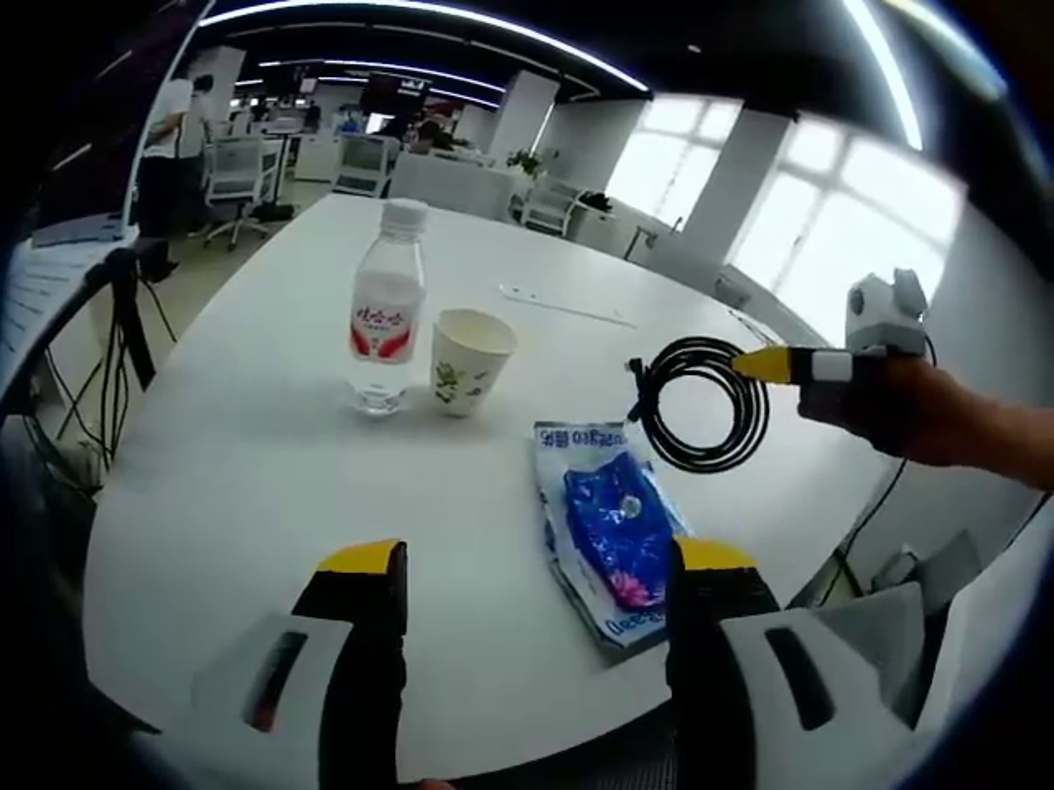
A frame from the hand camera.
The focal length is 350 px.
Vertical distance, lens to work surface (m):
0.223
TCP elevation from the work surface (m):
0.114
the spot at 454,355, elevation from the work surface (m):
0.067
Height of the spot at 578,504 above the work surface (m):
0.019
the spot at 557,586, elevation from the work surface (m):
0.000
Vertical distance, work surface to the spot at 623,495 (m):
0.024
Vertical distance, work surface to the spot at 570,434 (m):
0.020
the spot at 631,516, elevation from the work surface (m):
0.023
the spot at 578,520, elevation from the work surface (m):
0.016
